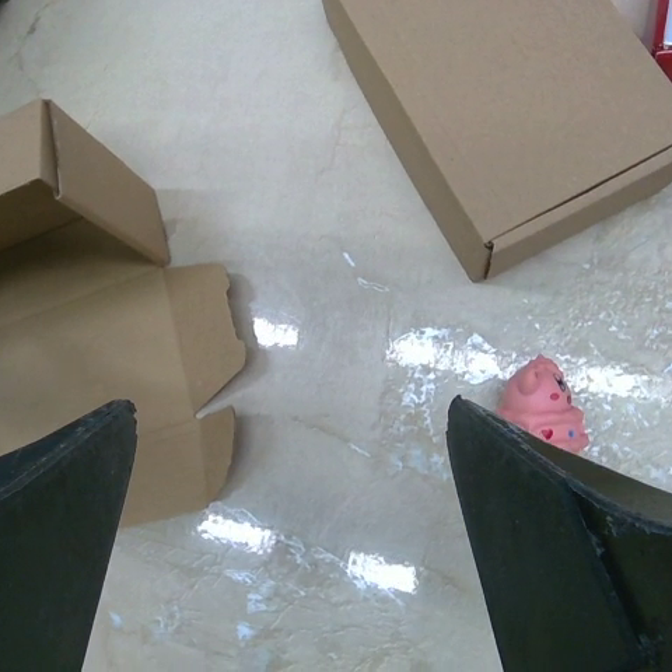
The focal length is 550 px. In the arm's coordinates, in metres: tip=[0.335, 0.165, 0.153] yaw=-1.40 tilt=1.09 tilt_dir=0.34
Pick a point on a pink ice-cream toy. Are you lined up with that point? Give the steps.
Pink ice-cream toy: at (536, 402)
Spot straight below the gripper: (371, 429)
Gap right in the image ≈ 0.075 m
Gap up in the image ≈ 0.009 m
Image right, in the arm's axes = (cos(yaw), sin(yaw)) = (cos(-1.40), sin(-1.40)) = (0.170, -0.985)
Image up, in the arm's axes = (-sin(yaw), cos(yaw)) = (0.985, 0.170)
Move = gap right × image right + gap up × image up = 0.075 × (0.170, -0.985) + 0.009 × (0.985, 0.170) = (0.022, -0.072) m
New position = tip + move = (0.335, 0.165) + (0.022, -0.072) = (0.357, 0.093) m
Distance to move = √(0.022² + (-0.072)²) = 0.075 m
Lined up (within 0.02 m)? 0.075 ≥ 0.02, so no
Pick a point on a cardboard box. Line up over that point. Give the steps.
Cardboard box: at (7, 252)
Spot straight below the gripper: (371, 429)
Gap right in the image ≈ -0.233 m
Gap up in the image ≈ 0.114 m
Image right, in the arm's axes = (cos(yaw), sin(yaw)) = (cos(-1.40), sin(-1.40)) = (0.170, -0.985)
Image up, in the arm's axes = (-sin(yaw), cos(yaw)) = (0.985, 0.170)
Move = gap right × image right + gap up × image up = -0.233 × (0.170, -0.985) + 0.114 × (0.985, 0.170) = (0.073, 0.249) m
New position = tip + move = (0.335, 0.165) + (0.073, 0.249) = (0.408, 0.414) m
Distance to move = √(0.073² + 0.249²) = 0.259 m
Already lined up (within 0.02 m)? 0.259 ≥ 0.02, so no
